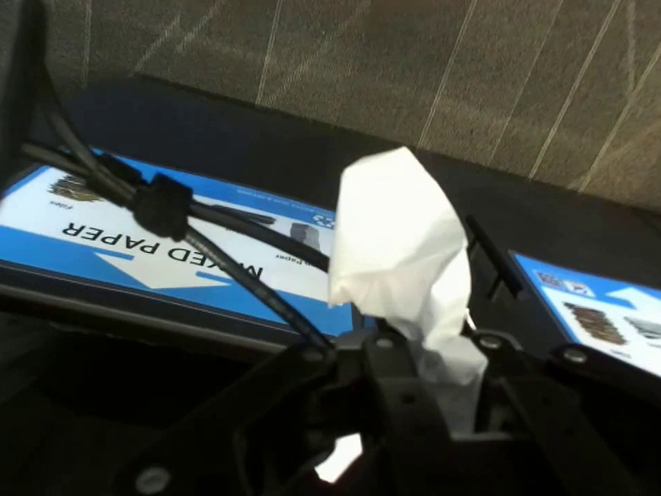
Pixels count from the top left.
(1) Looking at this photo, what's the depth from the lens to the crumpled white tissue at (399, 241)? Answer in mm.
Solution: ~134 mm
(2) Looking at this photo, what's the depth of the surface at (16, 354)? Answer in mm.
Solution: ~422 mm
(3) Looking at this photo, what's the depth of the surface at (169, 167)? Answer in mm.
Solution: ~521 mm
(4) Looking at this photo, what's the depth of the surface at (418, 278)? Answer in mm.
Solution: ~134 mm
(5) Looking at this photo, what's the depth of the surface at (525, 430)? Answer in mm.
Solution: ~88 mm
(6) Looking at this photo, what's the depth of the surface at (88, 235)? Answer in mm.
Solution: ~363 mm
